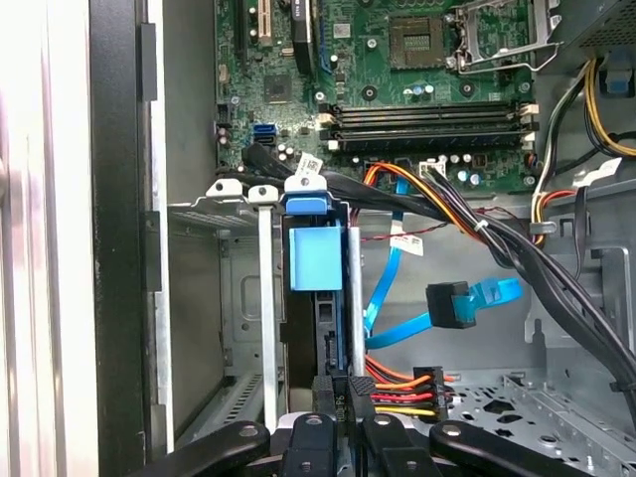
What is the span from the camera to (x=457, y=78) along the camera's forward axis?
30.2 cm

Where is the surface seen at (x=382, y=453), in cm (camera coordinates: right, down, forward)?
(1.6, 5.0, 9.2)

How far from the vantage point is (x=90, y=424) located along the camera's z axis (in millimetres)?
328

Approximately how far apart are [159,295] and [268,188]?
6.1cm

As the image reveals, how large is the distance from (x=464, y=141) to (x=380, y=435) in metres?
0.234

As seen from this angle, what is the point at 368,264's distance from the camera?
315mm

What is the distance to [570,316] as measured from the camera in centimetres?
19.1

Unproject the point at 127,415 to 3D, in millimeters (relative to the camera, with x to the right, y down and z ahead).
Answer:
(-71, 65, 148)

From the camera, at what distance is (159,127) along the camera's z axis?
0.157 metres

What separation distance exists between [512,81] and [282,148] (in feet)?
0.599

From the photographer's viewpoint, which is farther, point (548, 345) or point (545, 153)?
point (545, 153)

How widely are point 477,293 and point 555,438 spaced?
0.328 feet

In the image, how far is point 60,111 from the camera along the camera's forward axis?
334mm

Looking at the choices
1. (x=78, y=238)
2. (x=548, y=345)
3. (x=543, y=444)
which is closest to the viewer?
(x=543, y=444)

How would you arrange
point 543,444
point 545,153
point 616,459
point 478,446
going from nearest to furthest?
point 478,446
point 616,459
point 543,444
point 545,153

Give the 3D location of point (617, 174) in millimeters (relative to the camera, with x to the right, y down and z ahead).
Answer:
(168, -38, 216)

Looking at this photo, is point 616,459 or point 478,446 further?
point 616,459

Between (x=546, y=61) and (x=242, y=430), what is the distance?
0.316m

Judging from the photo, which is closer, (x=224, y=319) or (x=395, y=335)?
(x=395, y=335)

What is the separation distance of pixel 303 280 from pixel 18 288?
0.992 ft

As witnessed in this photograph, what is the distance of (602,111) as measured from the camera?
1.003 ft

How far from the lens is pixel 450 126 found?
0.297 meters

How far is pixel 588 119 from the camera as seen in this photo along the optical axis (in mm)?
276
